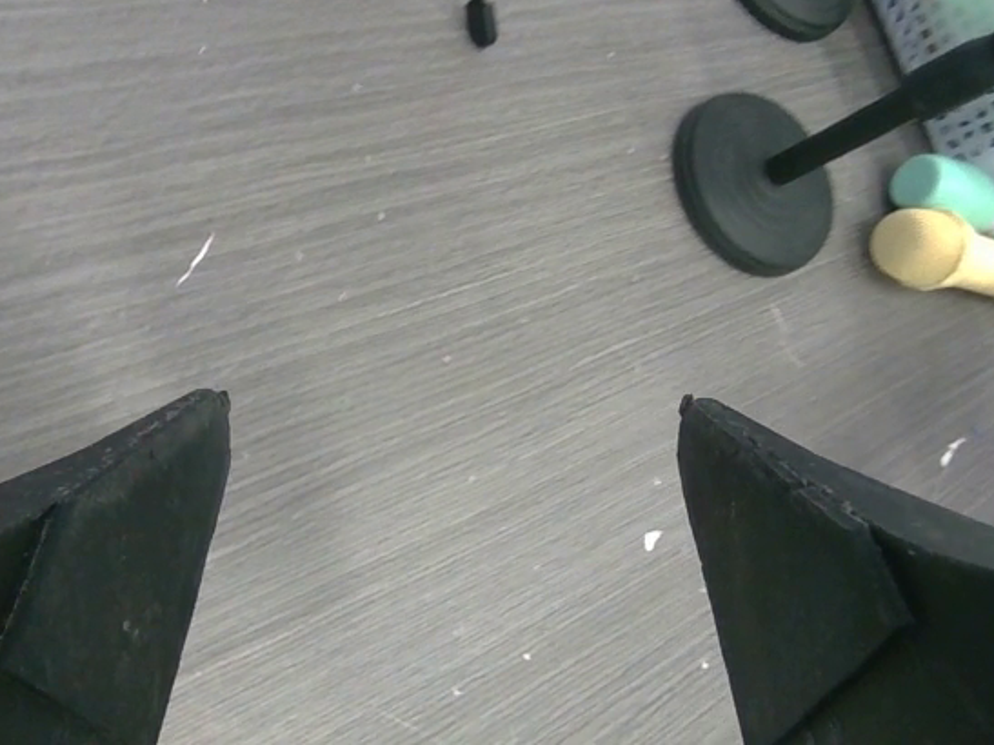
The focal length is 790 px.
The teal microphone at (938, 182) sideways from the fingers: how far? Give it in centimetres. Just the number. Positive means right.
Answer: 28.9
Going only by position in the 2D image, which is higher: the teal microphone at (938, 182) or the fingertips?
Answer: The teal microphone at (938, 182).
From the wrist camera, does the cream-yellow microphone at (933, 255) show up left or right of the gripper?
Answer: right
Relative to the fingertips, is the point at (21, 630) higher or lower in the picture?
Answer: Lower.
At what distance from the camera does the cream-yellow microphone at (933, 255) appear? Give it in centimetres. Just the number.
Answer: 45.3
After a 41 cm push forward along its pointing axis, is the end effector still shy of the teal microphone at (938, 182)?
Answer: No.
